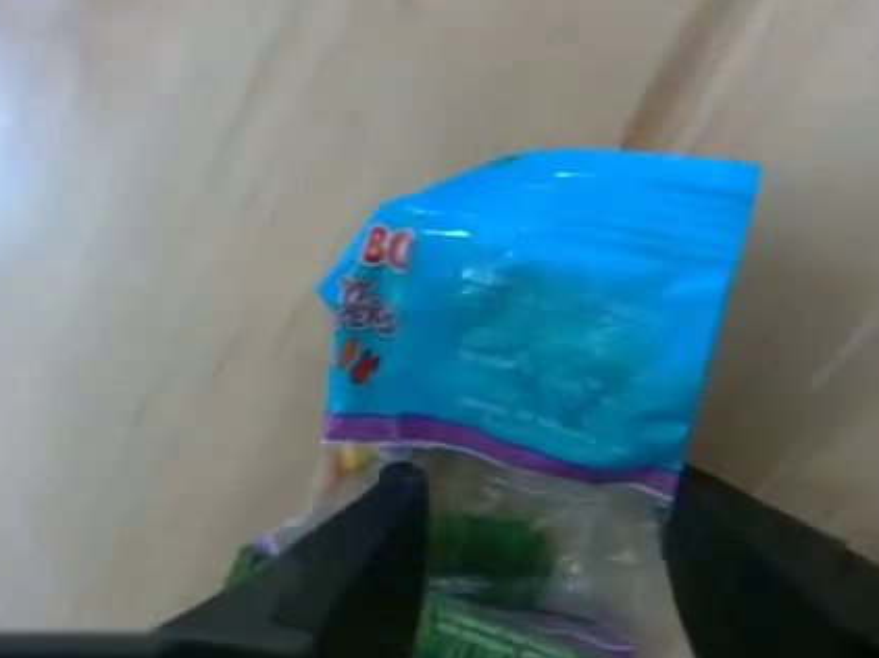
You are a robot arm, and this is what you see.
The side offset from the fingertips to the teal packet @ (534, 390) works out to 0.4 centimeters left.
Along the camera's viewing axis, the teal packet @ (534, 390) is 8.6 centimeters out.
